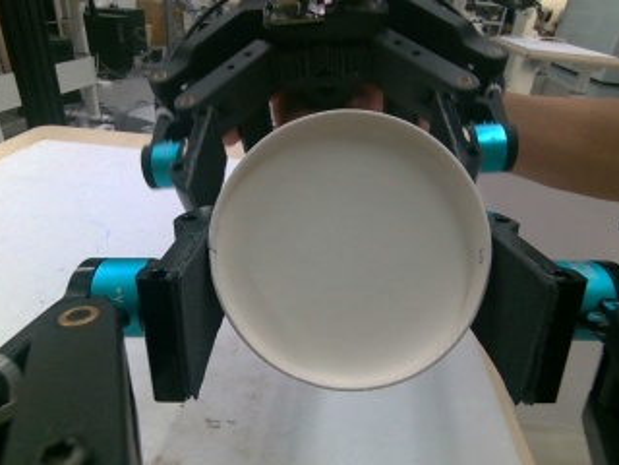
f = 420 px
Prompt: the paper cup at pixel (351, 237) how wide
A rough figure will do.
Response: I'd say 2 inches.

